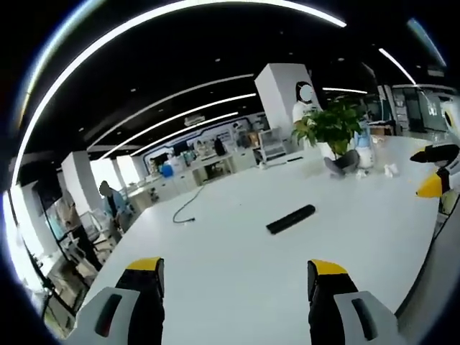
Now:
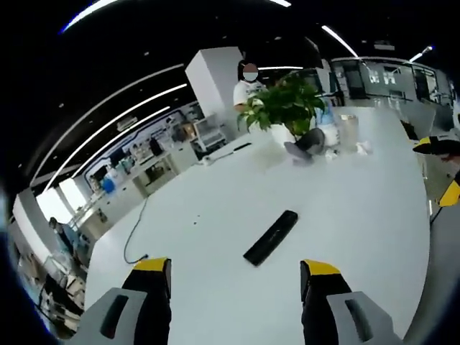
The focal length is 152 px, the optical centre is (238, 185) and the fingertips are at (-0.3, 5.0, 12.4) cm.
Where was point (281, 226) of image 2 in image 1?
[301, 213]
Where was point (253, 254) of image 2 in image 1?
[274, 226]
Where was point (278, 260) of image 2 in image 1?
[291, 234]
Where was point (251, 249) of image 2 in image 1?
[274, 223]
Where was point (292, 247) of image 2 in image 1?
[304, 228]
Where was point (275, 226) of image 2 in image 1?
[297, 212]
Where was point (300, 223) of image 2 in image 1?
[316, 215]
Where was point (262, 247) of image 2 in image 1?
[282, 223]
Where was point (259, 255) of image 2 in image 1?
[278, 227]
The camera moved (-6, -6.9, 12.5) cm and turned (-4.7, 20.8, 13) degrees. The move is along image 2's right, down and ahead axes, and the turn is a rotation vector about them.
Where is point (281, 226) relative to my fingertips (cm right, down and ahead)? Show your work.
In image 1: (301, 213)
Lens distortion: too large to triangulate
Depth ≈ 31.5 cm
Right of the camera ≈ 9.5 cm
Down from the camera ≈ 8.8 cm
From the fingertips = (right, down, depth) − fingertips = (9.5, 8.8, 31.5) − (-0.3, 5.0, 12.4) = (9.8, 3.8, 19.1) cm
If I closed now, would that point be between the fingertips? no
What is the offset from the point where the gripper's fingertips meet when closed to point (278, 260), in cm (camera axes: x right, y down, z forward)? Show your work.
In image 1: (291, 234)
Lens distortion: too large to triangulate
Depth ≈ 25.8 cm
Right of the camera ≈ 7.7 cm
Down from the camera ≈ 14.3 cm
From the fingertips = (right, down, depth) − fingertips = (7.7, 14.3, 25.8) − (-0.3, 5.0, 12.4) = (8.0, 9.3, 13.4) cm
If I closed now, would that point be between the fingertips? no
